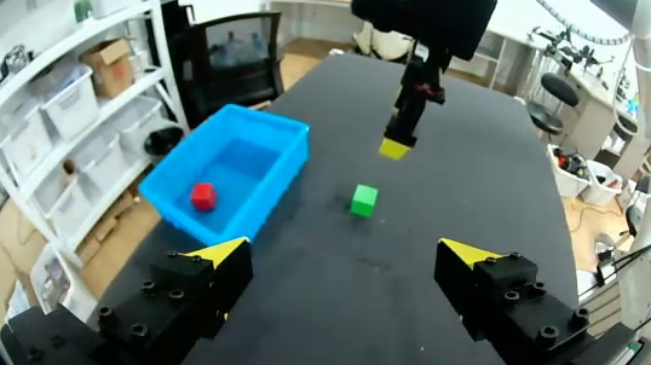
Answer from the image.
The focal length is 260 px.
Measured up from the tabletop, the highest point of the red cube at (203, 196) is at 3 cm.
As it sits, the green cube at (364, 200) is 3 cm tall.
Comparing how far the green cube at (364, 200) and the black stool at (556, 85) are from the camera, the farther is the black stool.
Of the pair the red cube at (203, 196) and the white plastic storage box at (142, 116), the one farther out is the white plastic storage box.
